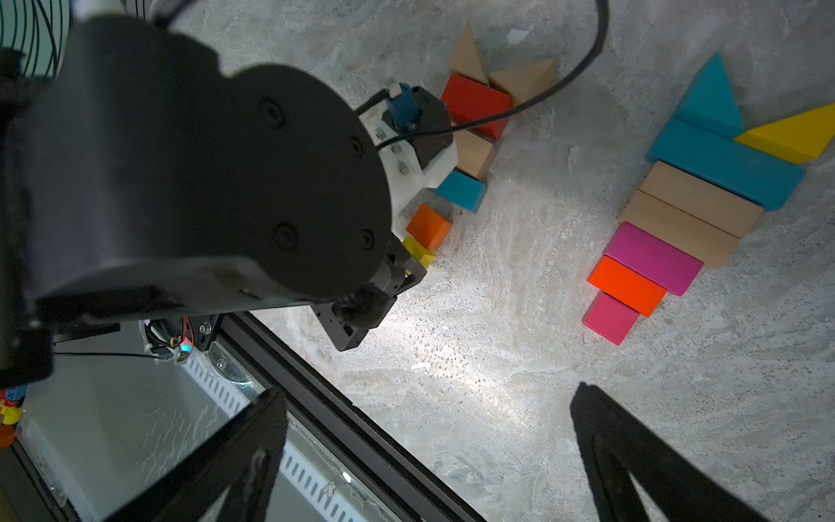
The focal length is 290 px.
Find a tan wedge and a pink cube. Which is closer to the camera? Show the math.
Tan wedge: at (467, 57), depth ≈ 27.6 cm
Pink cube: at (609, 316), depth ≈ 24.2 cm
Depths: 24.2 < 27.6
Answer: pink cube
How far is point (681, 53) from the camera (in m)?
0.24
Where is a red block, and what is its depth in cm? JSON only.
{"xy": [475, 109], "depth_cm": 26.6}
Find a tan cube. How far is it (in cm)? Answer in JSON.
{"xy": [474, 153], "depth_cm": 26.6}
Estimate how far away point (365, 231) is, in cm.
11.2
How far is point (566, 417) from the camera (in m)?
0.26
